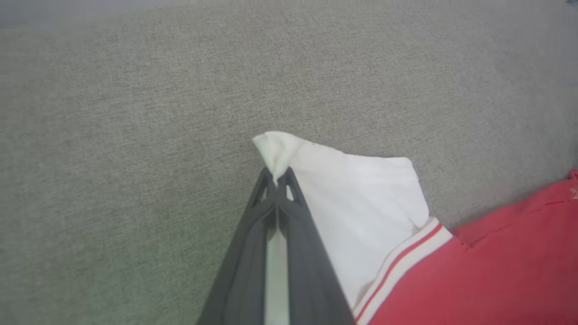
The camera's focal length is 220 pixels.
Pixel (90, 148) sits 0.14 meters from the camera.
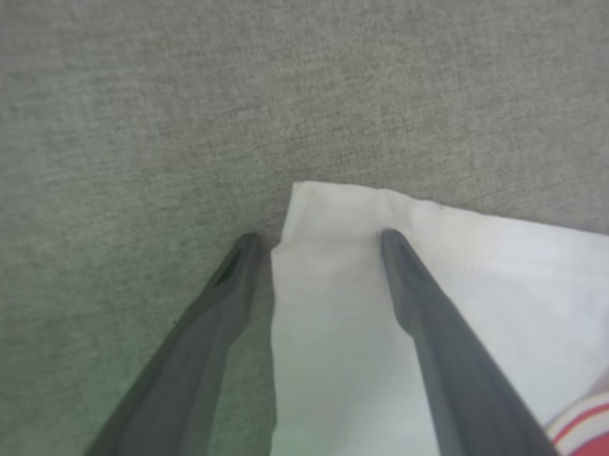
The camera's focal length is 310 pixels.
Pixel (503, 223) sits 0.10 meters from the camera.
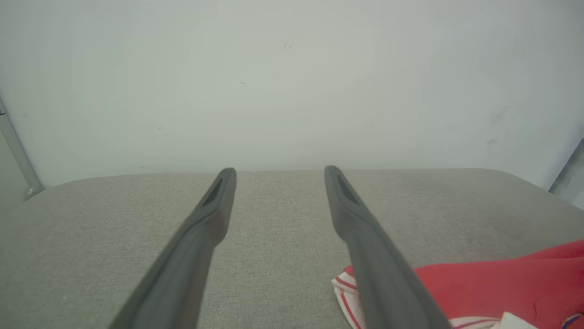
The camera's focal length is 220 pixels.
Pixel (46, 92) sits 0.50 meters from the camera.
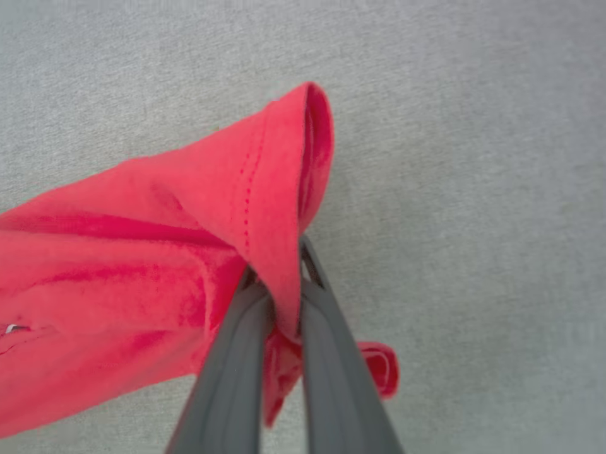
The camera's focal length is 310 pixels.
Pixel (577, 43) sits 0.17 meters from the camera.
